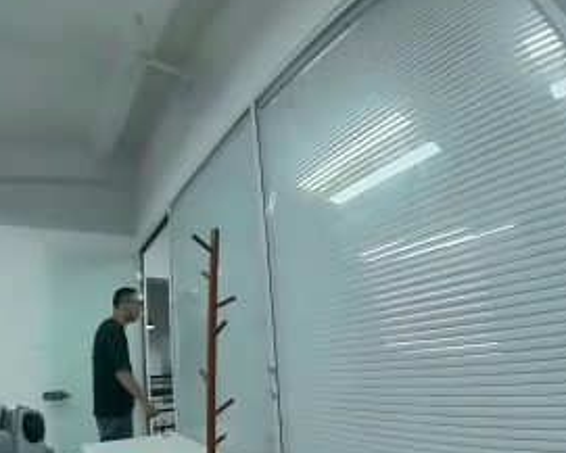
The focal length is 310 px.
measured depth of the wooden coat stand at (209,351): 1.11m.
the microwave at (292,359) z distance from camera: No microwave in this image.
